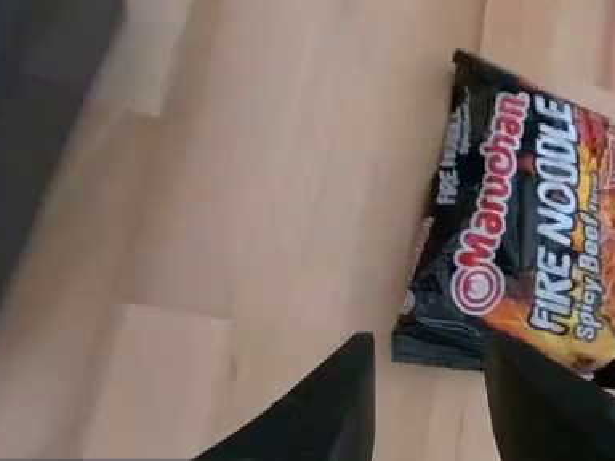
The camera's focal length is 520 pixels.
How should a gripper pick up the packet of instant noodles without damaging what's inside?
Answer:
Grip it gently and evenly so that the dry noodles inside don't get crushed.
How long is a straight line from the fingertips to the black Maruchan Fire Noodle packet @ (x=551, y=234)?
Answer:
about 0.131 m
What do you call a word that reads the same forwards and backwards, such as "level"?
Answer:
A word that reads the same in both directions is called a palindrome.
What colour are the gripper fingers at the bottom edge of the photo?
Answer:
Black
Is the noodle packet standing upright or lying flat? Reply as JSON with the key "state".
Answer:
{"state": "lying flat"}
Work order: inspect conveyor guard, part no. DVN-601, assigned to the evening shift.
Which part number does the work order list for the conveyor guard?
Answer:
DVN-601
